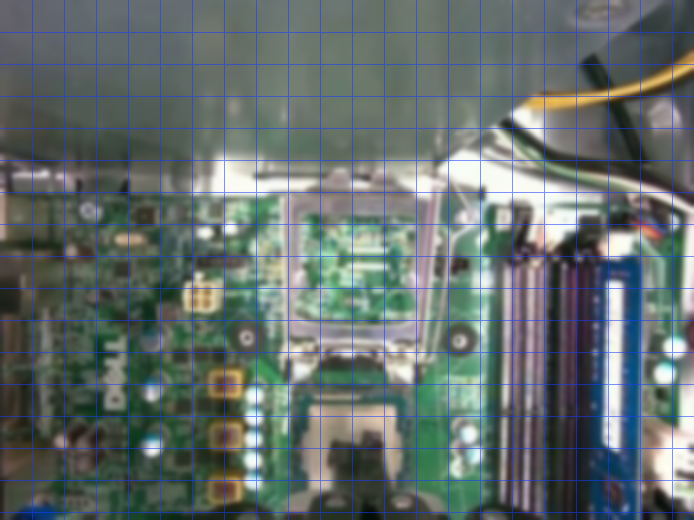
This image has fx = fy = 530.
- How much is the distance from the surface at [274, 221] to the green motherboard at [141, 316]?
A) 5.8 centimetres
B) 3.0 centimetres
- A
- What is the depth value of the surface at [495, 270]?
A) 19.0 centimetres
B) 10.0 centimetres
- A
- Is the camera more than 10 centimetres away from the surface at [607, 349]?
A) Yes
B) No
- A
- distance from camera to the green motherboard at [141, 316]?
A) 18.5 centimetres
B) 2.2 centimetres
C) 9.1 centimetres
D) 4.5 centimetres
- A
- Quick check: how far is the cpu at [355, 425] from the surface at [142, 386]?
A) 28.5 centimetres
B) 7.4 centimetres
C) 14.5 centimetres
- B
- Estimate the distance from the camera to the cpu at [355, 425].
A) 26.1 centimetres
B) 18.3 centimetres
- B
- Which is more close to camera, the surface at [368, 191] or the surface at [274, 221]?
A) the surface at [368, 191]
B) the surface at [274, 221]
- A
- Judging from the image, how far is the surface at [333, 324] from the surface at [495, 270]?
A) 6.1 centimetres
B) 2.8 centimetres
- A
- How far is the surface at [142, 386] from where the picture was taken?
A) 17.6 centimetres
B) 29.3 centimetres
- A
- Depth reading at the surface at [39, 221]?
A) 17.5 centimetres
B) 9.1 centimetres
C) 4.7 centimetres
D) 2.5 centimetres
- A
